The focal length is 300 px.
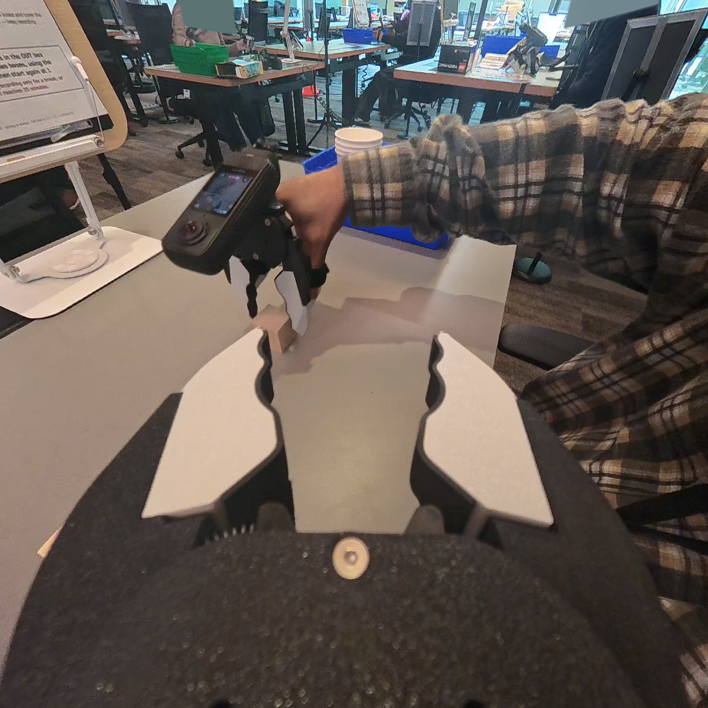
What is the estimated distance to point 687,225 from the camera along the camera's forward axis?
0.245 m

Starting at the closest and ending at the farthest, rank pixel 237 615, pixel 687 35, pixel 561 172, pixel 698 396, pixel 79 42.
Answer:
pixel 237 615 < pixel 698 396 < pixel 561 172 < pixel 79 42 < pixel 687 35

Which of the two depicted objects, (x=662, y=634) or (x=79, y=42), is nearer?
(x=662, y=634)

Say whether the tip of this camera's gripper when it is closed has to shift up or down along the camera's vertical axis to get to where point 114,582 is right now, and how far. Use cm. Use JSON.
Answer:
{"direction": "down", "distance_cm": 4.7}

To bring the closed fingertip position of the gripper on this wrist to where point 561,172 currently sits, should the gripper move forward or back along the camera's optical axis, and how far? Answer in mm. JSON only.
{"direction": "forward", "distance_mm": 128}

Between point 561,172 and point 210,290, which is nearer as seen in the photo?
point 561,172

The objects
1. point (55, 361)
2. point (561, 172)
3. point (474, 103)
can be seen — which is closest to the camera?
point (561, 172)

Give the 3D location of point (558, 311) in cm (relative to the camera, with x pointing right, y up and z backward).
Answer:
(110.6, 23.0, -160.4)

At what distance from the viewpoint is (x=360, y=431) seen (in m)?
0.311

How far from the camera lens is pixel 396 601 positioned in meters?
0.044

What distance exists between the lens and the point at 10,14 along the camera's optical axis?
12.99 inches

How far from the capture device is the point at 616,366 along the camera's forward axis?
31.8 cm

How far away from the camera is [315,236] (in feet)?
1.014

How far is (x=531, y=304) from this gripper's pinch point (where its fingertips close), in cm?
180.4

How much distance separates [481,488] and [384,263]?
0.494m

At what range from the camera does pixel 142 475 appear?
0.065 metres

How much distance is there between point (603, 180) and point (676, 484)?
0.854ft

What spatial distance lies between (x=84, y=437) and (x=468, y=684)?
38.6cm

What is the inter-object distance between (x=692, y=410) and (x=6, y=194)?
5.386 ft

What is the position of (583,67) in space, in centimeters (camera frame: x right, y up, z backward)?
(102.6, 128.0, -132.6)

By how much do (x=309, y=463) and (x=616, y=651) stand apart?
10.45 inches

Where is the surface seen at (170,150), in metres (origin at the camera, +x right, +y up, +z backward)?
(-1.899, 2.101, -3.069)

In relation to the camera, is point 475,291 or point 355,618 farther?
point 475,291

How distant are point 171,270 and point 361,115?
4435mm

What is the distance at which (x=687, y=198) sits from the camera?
242 millimetres

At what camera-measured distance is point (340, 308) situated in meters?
0.439

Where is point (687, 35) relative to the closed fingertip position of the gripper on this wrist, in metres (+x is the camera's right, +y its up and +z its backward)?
(1.187, 1.125, -0.914)
